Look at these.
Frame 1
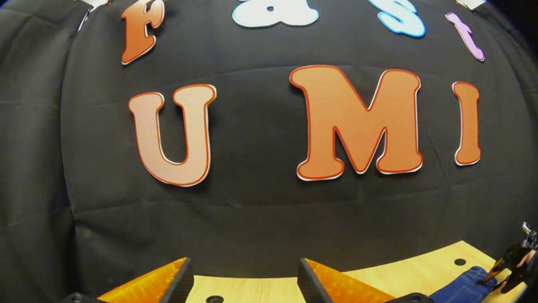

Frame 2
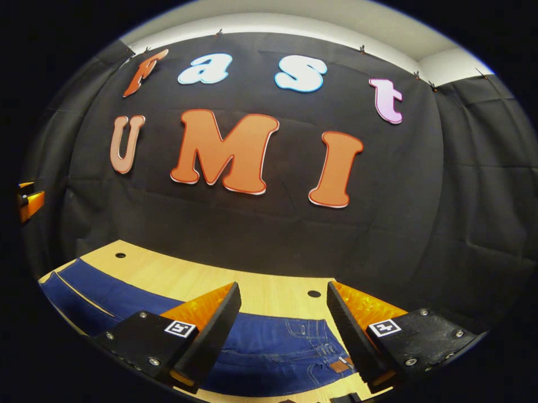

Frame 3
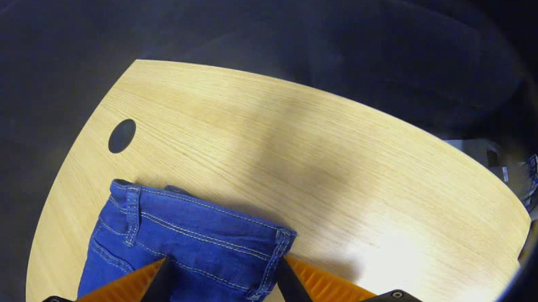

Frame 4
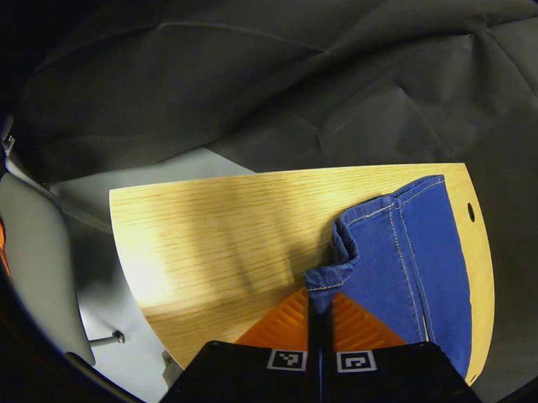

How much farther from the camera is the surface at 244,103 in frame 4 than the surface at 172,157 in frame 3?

0.378 m

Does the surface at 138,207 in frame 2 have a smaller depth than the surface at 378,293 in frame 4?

No

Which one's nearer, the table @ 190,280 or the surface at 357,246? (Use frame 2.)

The table @ 190,280

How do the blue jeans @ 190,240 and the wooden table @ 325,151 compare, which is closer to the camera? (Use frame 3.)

The blue jeans

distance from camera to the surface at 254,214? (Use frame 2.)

0.682 m

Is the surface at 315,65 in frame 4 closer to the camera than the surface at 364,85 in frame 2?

Yes

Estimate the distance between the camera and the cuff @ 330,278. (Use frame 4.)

0.138 m

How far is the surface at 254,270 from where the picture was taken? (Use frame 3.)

0.130 m

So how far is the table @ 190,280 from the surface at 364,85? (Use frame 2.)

1.193 m

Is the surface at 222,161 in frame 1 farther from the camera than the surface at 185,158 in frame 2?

No

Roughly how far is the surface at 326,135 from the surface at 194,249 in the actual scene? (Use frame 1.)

0.546 m

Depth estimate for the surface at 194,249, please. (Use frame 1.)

0.578 m

